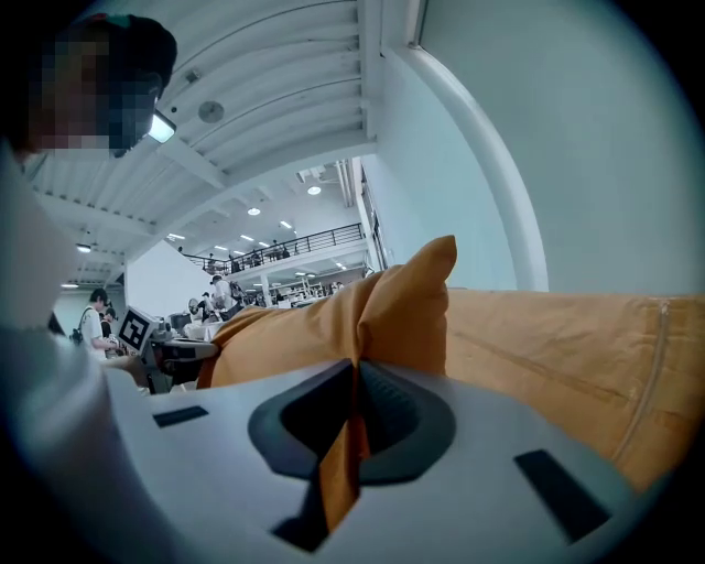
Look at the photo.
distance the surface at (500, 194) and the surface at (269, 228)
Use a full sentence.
From the surface at (500, 194) to the surface at (269, 228) it is 651.1 cm.
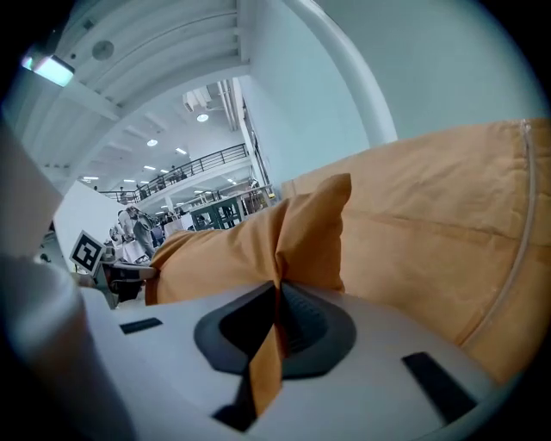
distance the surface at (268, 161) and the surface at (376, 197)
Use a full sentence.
From the surface at (268, 161) to the surface at (376, 197) it is 216.9 cm.
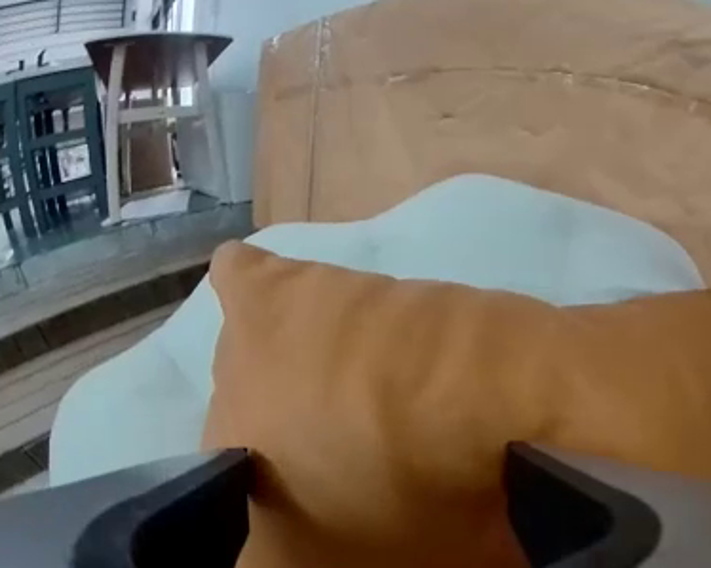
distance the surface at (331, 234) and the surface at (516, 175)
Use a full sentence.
From the surface at (331, 234) to the surface at (516, 175) it is 47.5 cm.
